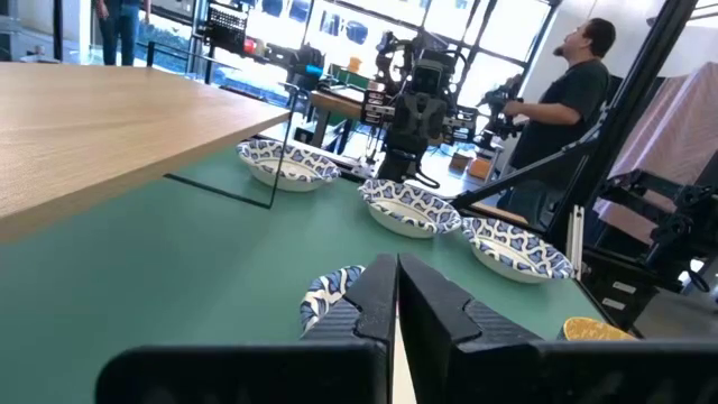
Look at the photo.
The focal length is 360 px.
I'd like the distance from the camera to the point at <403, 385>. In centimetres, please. 31.4 centimetres.
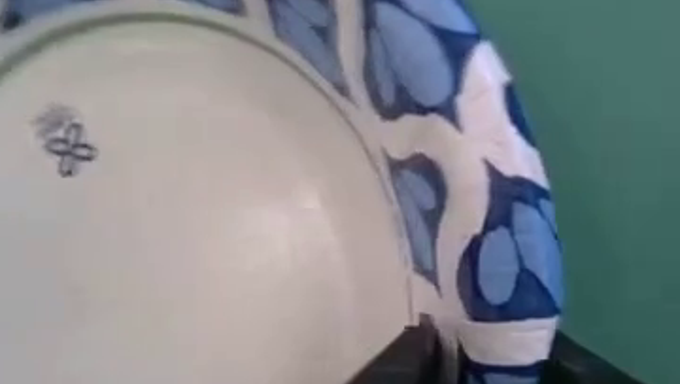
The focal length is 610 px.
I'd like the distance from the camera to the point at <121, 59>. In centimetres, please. 13.8 centimetres.
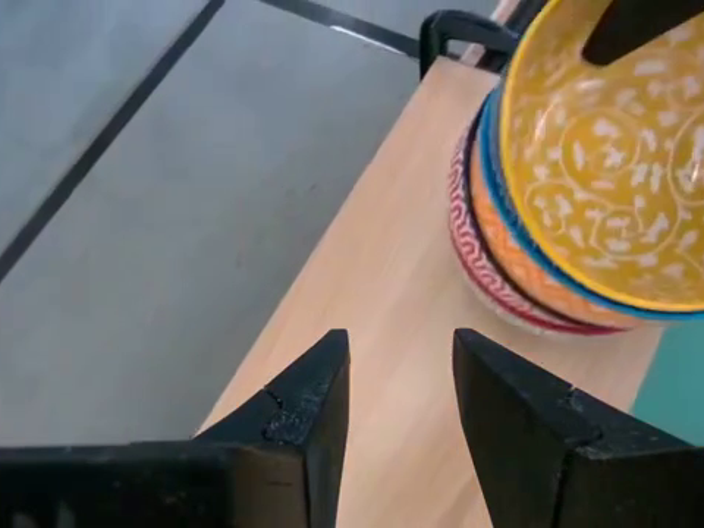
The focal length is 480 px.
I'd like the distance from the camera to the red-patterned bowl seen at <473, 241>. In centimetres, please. 19.7 centimetres.
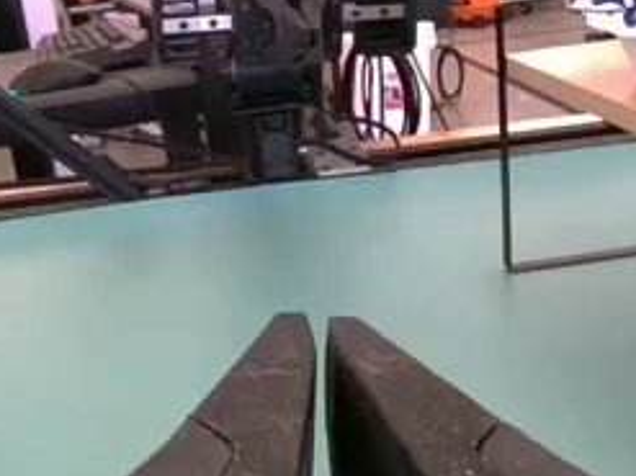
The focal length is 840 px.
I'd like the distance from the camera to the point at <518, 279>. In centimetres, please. 60.1 centimetres.
